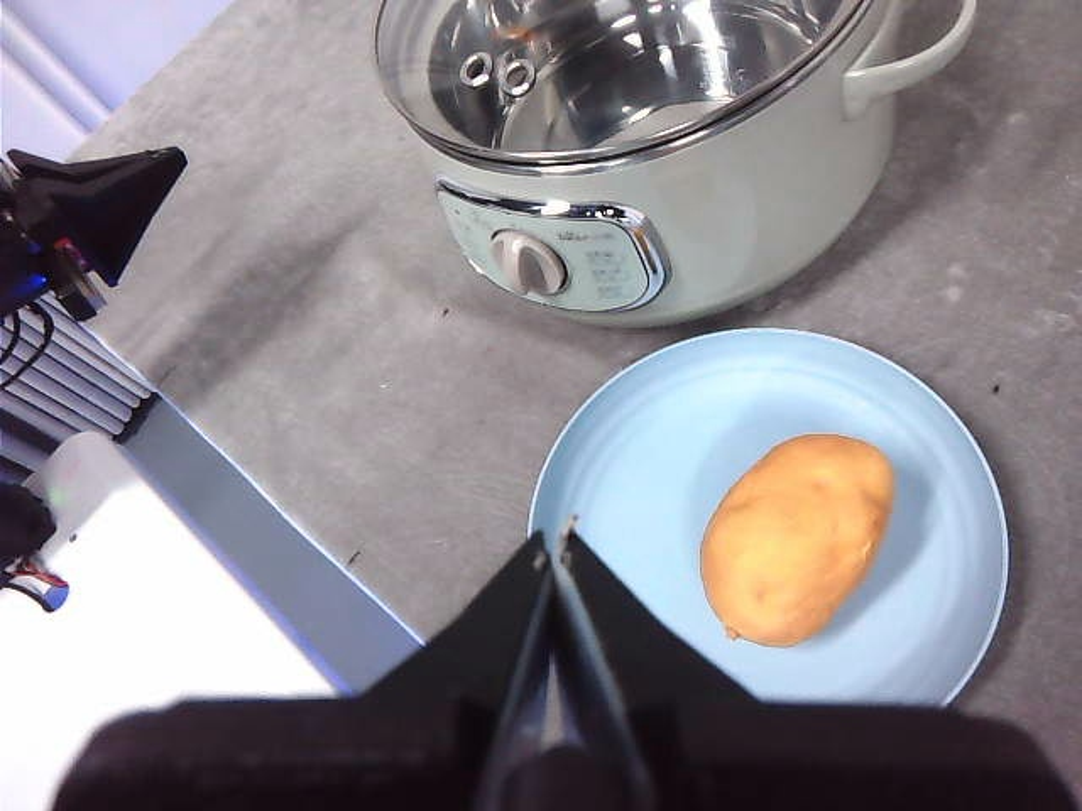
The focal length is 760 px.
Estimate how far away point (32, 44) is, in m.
1.18
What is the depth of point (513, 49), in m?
0.43
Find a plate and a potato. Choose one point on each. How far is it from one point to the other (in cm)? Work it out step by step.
Plate: pixel (648, 457), depth ≈ 38.0 cm
Potato: pixel (790, 541), depth ≈ 28.7 cm
Gap across the image ≈ 4.9 cm
Depth gap = 38.0 - 28.7 = 9.3 cm
Straight-line distance = √(gap across the image² + depth gap²) = √(4.9² + 9.3²) = 10.5 cm
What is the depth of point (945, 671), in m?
0.30
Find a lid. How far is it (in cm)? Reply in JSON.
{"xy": [504, 80], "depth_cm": 42.6}
